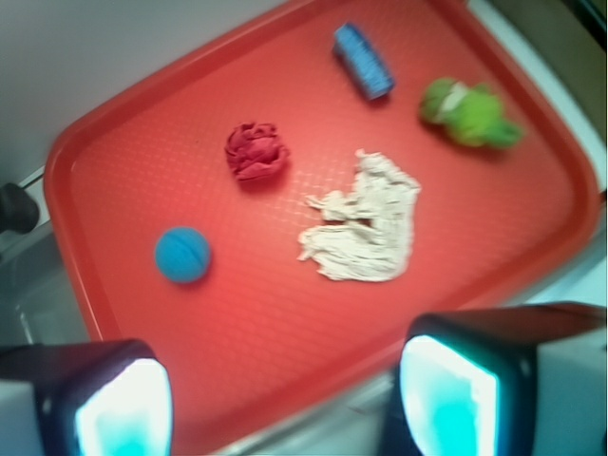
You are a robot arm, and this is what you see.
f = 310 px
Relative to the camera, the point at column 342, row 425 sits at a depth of 21.6 cm.
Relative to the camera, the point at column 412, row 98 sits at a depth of 24.7 cm.
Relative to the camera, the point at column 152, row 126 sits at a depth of 26.8 cm.
